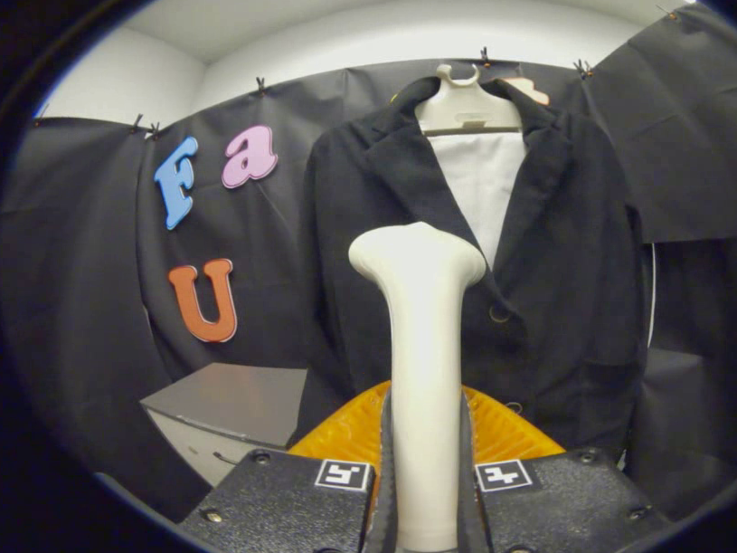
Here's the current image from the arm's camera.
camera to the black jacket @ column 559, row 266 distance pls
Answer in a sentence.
Along the camera's viewing axis, the black jacket @ column 559, row 266 is 262 millimetres out.
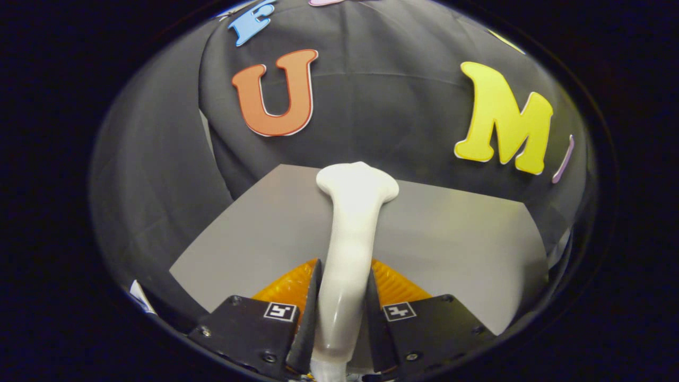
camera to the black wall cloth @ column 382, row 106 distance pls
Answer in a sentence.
Along the camera's viewing axis, the black wall cloth @ column 382, row 106 is 355 millimetres out.
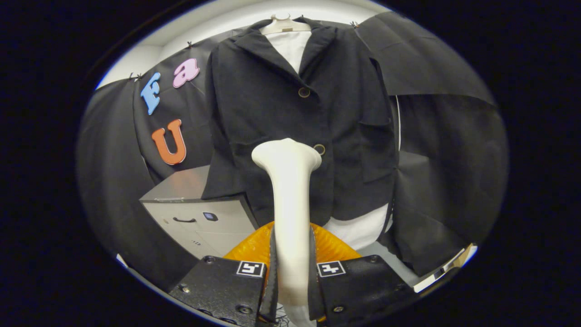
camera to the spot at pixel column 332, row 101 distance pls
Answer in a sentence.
Along the camera's viewing axis, the spot at pixel column 332, row 101 is 258 millimetres out.
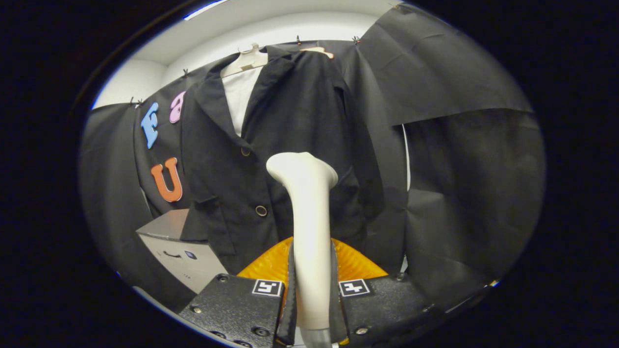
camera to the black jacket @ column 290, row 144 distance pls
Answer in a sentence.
Along the camera's viewing axis, the black jacket @ column 290, row 144 is 277 millimetres out.
